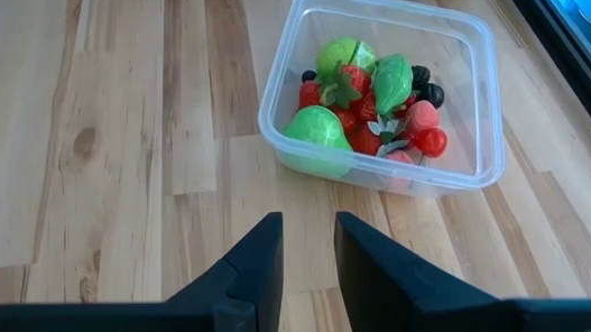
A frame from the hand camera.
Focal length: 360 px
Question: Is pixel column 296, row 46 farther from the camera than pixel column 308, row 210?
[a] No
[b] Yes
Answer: b

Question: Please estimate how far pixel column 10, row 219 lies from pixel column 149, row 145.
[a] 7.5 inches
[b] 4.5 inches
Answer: b

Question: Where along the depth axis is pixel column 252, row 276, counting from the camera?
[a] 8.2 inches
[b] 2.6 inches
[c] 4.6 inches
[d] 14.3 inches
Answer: b

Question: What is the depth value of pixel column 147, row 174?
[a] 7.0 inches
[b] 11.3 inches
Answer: b

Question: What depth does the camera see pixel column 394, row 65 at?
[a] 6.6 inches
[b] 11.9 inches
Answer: b

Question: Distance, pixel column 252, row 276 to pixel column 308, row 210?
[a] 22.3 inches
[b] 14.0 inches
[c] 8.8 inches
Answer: c

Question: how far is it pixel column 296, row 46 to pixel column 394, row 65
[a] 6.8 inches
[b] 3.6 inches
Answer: b

